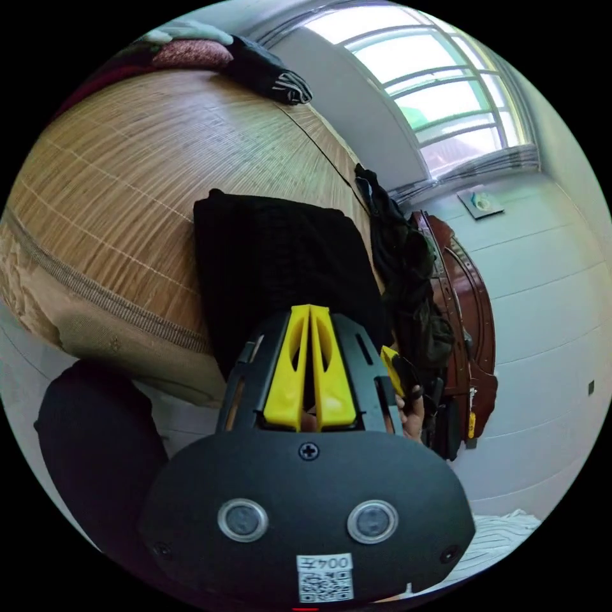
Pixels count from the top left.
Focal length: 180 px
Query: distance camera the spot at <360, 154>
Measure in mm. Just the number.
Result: 2059
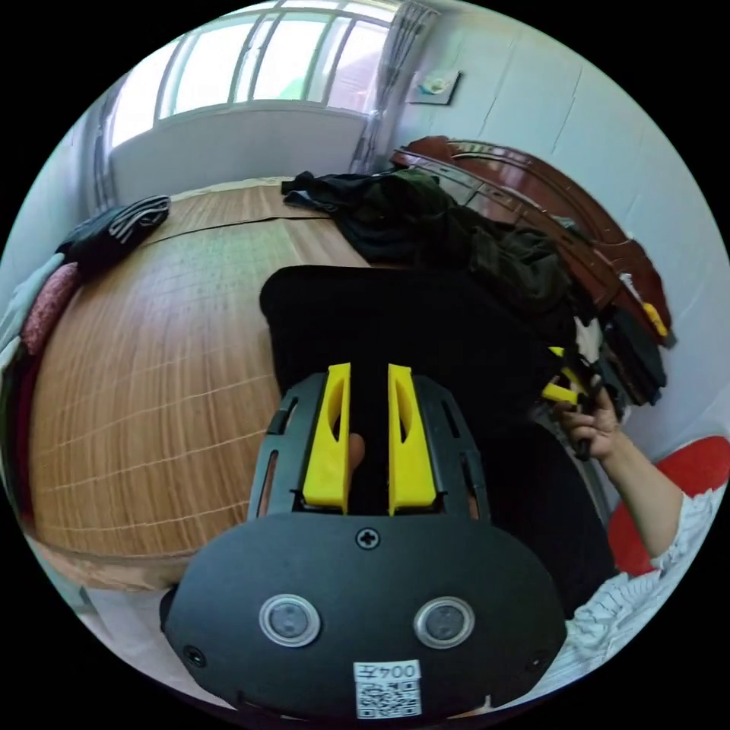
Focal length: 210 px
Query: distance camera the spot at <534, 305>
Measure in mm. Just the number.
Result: 498
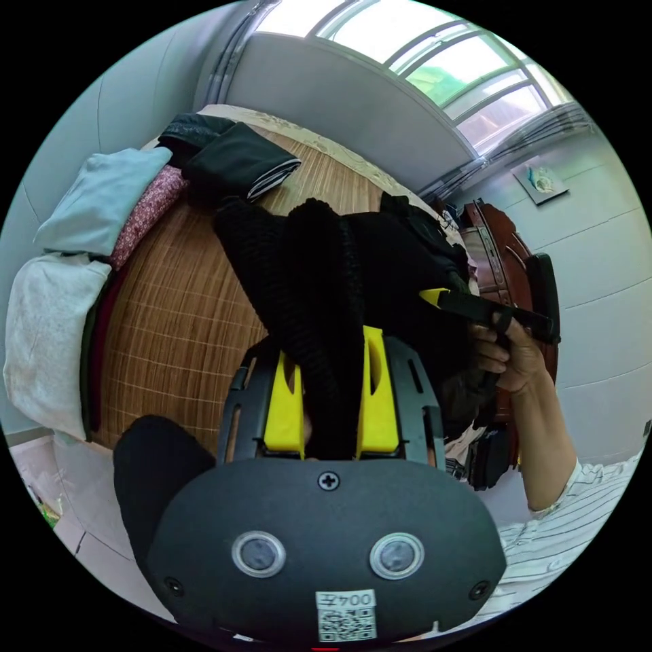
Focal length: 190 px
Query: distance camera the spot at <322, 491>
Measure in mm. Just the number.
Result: 44
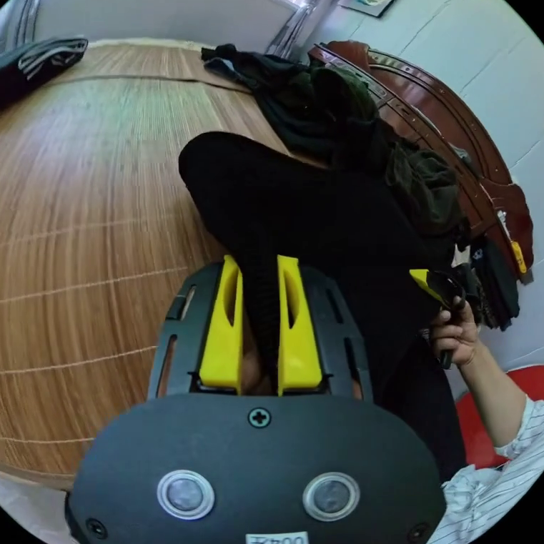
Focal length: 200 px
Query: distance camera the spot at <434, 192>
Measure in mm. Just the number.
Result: 552
